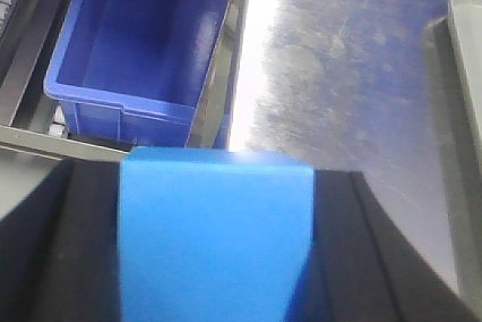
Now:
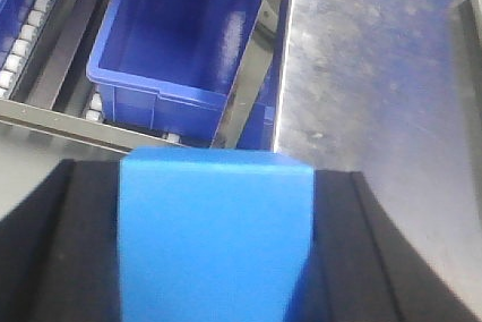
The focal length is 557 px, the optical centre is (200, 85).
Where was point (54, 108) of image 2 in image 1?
[14, 124]
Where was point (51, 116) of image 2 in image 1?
[11, 132]
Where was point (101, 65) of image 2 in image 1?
[59, 80]
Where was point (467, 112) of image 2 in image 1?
[446, 163]
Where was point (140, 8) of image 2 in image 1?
[105, 12]
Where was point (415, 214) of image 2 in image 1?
hidden
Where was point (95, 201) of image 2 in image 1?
on the gripper
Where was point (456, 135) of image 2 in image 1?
[433, 193]
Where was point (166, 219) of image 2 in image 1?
moved
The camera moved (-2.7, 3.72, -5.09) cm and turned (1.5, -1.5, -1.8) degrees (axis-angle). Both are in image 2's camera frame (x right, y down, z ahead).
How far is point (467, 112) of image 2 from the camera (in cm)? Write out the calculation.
Match in image 1: (446, 163)
Lens distortion: small
Without the rotation = (446, 163) rotated by (-1.5, 1.5, 1.8) degrees = (462, 187)
Shift in y = 187 - 112 = 75 px
Pixels from centre = 187 - 85 = 102 px
Depth = (focal length × move down - pixels from centre × move ahead) / shift = (557 × 3.72 - 102 × (-5.09)) / 75 = (2072.04 - (-519.18)) / 75 = 2591.22 / 75 = 34.5 cm
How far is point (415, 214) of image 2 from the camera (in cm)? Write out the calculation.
Match in image 1: hidden, so can't triangulate
Depth ≈ 29.7 cm
